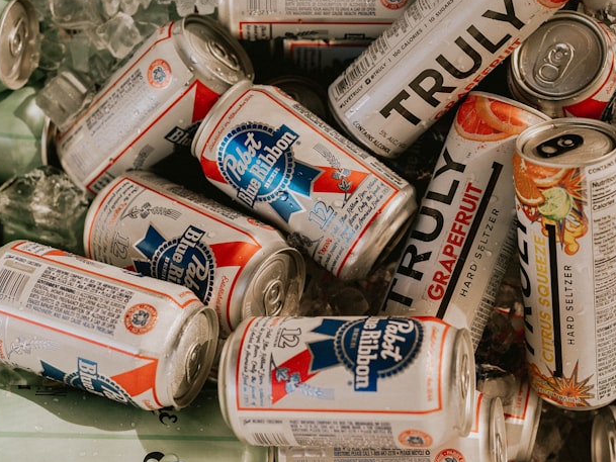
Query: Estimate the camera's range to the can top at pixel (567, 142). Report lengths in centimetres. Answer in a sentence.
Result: From the viewpoint of this photo, the can top at pixel (567, 142) is 61.9 centimetres away.
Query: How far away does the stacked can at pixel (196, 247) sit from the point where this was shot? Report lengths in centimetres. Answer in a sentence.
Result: The camera sees the stacked can at pixel (196, 247) at a depth of 65.9 centimetres.
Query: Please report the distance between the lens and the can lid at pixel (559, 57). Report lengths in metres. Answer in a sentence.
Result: From where the picture was taken, the can lid at pixel (559, 57) is about 0.684 metres away.
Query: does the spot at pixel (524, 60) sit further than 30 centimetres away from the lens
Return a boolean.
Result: true
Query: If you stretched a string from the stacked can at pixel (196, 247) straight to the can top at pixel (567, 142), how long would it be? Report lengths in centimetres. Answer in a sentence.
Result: The vector from the stacked can at pixel (196, 247) to the can top at pixel (567, 142) has a length of 20.1 centimetres.
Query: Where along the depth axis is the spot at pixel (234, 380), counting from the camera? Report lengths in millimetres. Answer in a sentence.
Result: The range from the camera to the spot at pixel (234, 380) is 602 millimetres.
